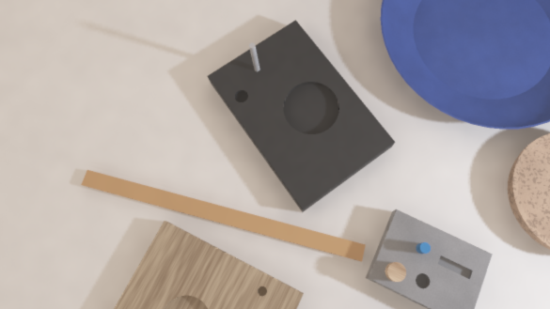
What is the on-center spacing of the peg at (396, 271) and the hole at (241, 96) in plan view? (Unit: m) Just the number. 0.17
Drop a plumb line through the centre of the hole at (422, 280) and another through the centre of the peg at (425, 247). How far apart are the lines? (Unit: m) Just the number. 0.02
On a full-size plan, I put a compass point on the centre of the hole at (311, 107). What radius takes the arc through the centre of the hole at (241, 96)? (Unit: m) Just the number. 0.06
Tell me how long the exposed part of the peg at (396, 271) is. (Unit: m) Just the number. 0.01
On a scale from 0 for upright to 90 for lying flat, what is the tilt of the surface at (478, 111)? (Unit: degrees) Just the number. 61
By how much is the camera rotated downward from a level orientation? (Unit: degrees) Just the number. 76
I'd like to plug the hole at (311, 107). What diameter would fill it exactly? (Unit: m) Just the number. 0.04
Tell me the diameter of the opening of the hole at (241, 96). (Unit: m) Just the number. 0.01
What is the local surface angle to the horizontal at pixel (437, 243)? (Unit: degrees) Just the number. 0
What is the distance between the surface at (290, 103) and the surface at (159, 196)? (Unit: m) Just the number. 0.12
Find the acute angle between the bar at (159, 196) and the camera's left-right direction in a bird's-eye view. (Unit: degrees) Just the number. 16
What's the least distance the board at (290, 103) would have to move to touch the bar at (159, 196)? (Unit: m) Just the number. 0.01
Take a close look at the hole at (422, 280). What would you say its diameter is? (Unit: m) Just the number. 0.01
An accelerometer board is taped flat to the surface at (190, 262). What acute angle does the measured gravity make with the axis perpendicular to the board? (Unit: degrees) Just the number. 0
